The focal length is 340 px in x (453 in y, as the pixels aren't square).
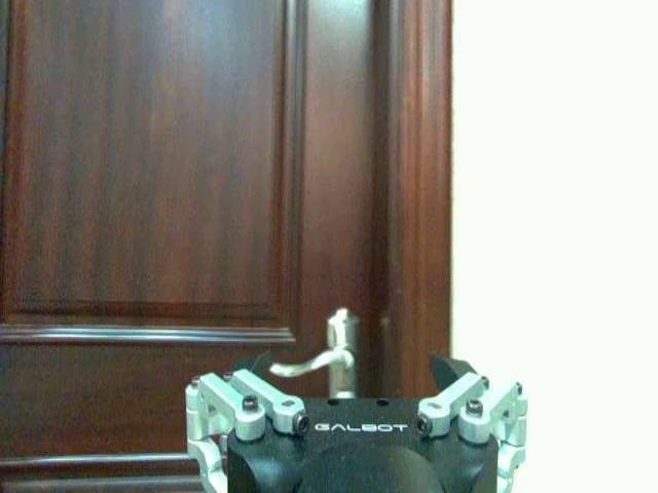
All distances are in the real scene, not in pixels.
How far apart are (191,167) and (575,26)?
0.546 metres

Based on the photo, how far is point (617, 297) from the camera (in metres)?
0.432

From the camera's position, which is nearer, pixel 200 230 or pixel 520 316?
pixel 520 316

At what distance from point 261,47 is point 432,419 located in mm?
487

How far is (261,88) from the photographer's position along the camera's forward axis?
495 mm

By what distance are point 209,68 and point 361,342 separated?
1.234 feet

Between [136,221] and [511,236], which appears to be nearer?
[511,236]

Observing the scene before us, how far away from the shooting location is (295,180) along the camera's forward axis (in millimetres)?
493

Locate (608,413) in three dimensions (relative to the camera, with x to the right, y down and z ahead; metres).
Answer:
(0.352, 0.157, 0.425)

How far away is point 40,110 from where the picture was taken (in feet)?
1.536

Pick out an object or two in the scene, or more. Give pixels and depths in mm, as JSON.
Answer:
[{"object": "dark wooden door", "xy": [154, 185], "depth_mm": 478}, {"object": "silver lever handle", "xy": [327, 354], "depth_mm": 457}]

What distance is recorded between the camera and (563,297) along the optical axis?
16.75 inches

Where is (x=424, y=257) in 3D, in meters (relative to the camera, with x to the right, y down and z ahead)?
(0.106, 0.006, 0.390)

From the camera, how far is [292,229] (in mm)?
490

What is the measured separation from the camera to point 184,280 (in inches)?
18.74

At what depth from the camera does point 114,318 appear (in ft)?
1.532

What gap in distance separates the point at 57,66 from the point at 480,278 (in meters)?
0.623

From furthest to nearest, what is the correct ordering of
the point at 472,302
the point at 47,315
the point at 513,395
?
the point at 47,315
the point at 472,302
the point at 513,395
